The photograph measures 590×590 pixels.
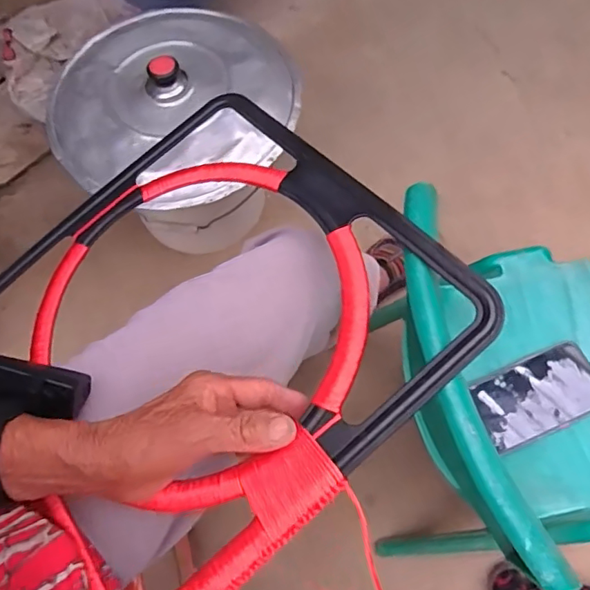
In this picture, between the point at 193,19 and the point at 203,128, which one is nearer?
the point at 203,128

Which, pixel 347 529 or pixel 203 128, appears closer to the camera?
pixel 203 128

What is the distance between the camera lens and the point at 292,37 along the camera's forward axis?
1.10 metres

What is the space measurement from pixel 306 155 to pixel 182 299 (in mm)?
155

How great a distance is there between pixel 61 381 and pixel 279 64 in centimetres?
54.3

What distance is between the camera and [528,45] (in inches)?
44.86

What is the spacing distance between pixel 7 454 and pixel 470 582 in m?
0.67

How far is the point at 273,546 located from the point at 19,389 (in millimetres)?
193

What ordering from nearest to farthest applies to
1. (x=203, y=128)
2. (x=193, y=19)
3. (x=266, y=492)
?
1. (x=266, y=492)
2. (x=203, y=128)
3. (x=193, y=19)

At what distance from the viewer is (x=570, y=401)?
571 mm

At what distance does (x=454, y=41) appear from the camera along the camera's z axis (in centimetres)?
115.5

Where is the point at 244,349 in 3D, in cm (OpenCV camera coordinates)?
(-4.2, 4.2, 41.7)

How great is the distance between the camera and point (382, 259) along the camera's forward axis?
0.84m

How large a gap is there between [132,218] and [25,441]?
81.9 cm

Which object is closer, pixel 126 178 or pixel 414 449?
pixel 126 178

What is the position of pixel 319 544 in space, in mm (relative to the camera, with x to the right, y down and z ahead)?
(32, 372, 807)

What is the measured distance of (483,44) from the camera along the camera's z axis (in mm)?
1145

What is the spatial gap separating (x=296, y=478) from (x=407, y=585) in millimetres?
550

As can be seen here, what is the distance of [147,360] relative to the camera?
1.356 ft

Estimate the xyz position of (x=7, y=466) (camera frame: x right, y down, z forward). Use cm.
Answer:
(-17.6, 10.4, 31.1)

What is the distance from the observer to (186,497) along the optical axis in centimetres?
34.1

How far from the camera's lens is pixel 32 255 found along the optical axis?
0.47 m

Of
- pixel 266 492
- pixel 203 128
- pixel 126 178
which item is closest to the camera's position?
pixel 266 492
